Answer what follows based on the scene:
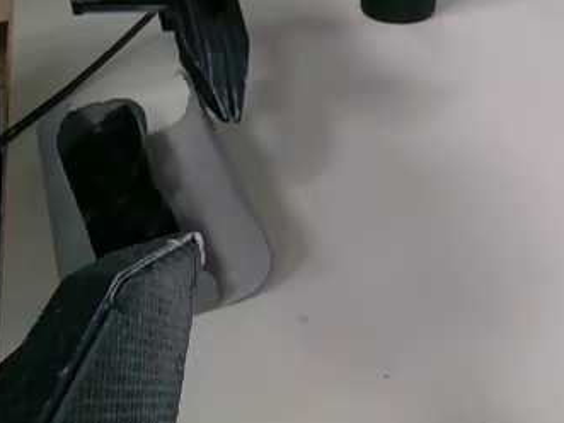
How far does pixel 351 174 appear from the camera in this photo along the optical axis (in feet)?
1.148

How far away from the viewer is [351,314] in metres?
0.275

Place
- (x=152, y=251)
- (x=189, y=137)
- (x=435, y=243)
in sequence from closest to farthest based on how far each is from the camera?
(x=152, y=251)
(x=435, y=243)
(x=189, y=137)

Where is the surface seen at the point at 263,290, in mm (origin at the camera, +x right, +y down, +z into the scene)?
(-7, 34, 290)

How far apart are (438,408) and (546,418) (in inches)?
1.51

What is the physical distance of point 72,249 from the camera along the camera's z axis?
0.932 ft

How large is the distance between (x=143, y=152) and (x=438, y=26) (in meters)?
0.257

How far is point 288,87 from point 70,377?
37.3 cm

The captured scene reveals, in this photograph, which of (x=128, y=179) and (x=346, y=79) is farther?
(x=346, y=79)

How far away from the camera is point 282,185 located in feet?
1.138

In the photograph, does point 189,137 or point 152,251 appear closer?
point 152,251

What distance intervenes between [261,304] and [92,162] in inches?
4.50

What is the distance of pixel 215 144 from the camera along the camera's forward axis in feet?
1.250

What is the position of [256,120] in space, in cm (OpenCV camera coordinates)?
(-1.3, -5.3, 39.7)

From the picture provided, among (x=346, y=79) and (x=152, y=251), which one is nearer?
(x=152, y=251)

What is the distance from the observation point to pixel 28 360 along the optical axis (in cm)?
6.8

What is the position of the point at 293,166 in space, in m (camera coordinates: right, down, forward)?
(0.007, -0.024, 0.359)

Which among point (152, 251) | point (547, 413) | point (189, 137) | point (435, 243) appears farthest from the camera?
point (189, 137)

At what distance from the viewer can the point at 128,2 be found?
0.348 metres

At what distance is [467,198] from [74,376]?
0.286 metres

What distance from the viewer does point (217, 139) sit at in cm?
38.4

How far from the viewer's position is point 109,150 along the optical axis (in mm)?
340

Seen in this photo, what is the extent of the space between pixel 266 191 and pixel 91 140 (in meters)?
0.088
